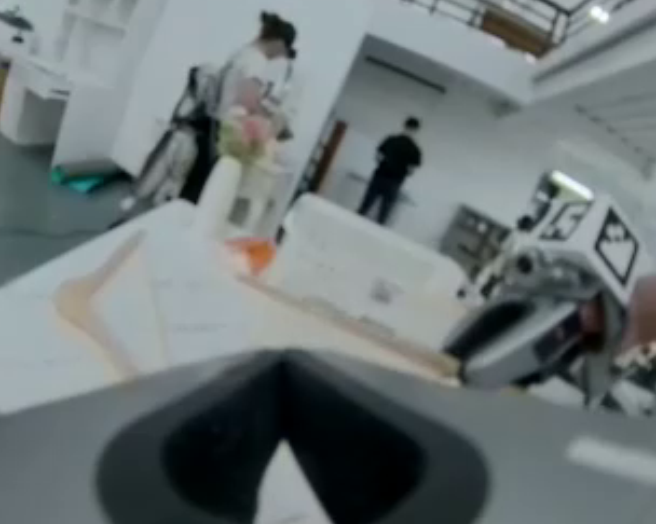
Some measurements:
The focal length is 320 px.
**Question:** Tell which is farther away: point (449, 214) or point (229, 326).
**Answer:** point (449, 214)

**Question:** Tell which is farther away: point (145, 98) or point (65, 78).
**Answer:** point (145, 98)

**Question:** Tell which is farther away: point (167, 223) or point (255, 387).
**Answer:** point (167, 223)

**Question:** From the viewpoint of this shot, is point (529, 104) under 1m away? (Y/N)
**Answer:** N

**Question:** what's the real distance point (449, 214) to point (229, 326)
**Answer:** ~4.46m

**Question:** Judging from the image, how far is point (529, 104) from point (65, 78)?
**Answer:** ~4.38m

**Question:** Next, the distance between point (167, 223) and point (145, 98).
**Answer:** ~2.20m

